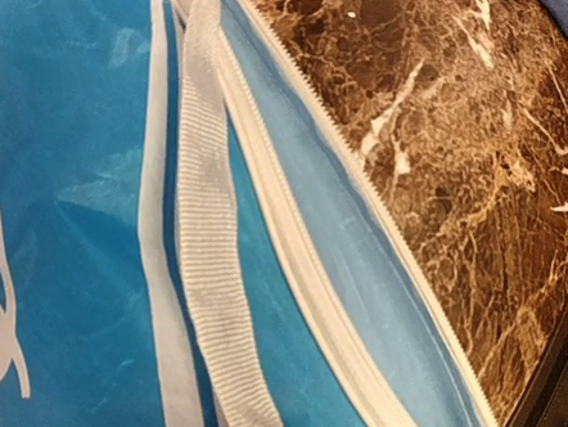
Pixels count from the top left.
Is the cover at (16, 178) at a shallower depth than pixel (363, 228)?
yep

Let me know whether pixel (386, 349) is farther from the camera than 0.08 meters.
yep

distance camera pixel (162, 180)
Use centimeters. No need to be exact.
11 centimeters

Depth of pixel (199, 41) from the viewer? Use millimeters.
122 millimeters

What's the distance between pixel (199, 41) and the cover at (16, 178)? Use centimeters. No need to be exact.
6 centimeters

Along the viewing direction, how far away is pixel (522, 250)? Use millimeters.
162 millimeters

